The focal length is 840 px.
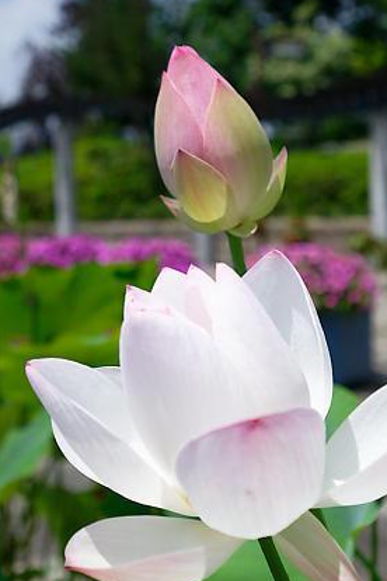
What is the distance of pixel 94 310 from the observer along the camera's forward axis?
127 cm

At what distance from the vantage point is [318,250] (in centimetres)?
398

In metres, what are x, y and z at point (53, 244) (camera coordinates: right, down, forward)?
(-0.58, -0.19, 3.45)

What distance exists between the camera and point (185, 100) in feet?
1.18

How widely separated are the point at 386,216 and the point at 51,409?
25.9 ft

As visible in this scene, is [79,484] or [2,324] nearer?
[2,324]

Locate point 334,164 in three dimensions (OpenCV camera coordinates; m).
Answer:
(2.05, -1.84, 12.41)

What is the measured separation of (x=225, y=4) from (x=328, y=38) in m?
3.54

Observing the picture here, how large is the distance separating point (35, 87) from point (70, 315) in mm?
21083

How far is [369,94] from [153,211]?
5.19 meters

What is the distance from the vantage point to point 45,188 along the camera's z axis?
13584 mm

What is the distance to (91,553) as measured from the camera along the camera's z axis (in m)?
0.26

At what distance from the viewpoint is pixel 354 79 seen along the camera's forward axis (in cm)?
735

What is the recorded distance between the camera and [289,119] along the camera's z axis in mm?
7851

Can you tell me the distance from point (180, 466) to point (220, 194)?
0.16 m

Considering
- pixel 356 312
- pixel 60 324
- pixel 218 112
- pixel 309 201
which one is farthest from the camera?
pixel 309 201

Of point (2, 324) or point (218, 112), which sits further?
point (2, 324)

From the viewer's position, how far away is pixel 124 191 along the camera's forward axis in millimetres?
13197

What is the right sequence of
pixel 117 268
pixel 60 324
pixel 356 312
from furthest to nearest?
1. pixel 356 312
2. pixel 60 324
3. pixel 117 268

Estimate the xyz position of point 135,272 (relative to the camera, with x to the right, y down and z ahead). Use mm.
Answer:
(-76, -23, 1085)

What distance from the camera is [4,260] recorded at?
3.72 m

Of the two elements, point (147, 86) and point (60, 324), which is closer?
point (60, 324)

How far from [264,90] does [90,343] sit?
57.3 ft
